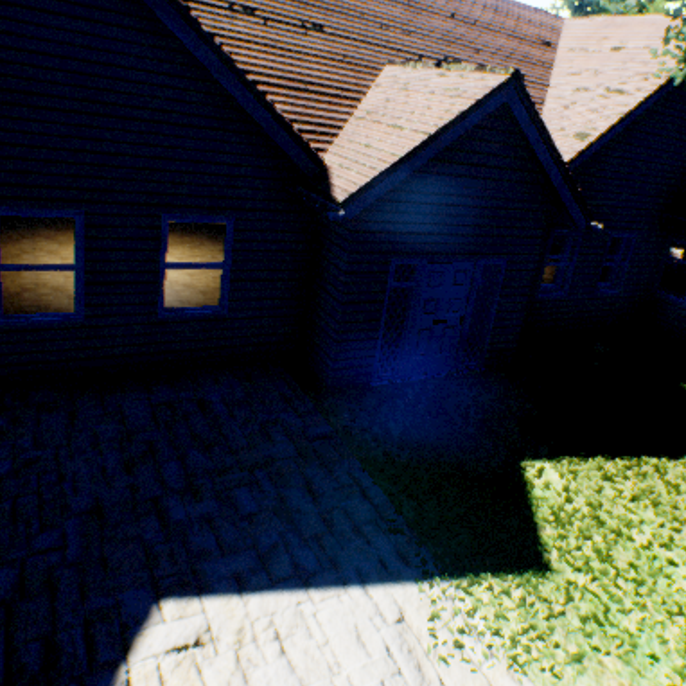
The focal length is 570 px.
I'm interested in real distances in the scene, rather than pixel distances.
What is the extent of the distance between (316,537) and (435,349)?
476 centimetres

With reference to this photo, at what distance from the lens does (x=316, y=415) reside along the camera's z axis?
352 inches

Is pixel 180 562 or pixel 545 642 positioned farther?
pixel 180 562

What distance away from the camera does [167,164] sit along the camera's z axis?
8.25m

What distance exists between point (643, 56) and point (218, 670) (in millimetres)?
14144

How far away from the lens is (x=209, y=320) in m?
9.55

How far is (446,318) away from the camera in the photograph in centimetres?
1027

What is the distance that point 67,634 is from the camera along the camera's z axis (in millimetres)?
5390

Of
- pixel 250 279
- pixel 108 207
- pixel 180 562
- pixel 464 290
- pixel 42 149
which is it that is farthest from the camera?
pixel 464 290

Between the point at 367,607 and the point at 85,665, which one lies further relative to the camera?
the point at 367,607

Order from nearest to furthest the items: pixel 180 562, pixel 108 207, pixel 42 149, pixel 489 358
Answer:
pixel 180 562
pixel 42 149
pixel 108 207
pixel 489 358

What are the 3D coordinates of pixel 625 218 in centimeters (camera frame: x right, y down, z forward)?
(688, -305, 1296)

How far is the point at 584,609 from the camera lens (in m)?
6.02

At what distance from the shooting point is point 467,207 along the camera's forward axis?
937 centimetres

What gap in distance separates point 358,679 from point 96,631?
7.42 feet

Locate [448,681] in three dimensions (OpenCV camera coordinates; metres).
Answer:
(0.95, 2.90, 5.21)

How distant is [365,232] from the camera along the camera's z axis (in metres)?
8.74

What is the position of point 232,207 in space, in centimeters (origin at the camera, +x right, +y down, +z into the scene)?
(-164, -212, 890)

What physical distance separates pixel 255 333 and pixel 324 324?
1199mm

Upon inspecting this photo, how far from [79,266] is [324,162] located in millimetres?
3720

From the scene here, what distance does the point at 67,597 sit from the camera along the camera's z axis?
572 centimetres

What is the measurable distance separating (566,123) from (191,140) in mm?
8109

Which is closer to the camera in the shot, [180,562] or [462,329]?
[180,562]
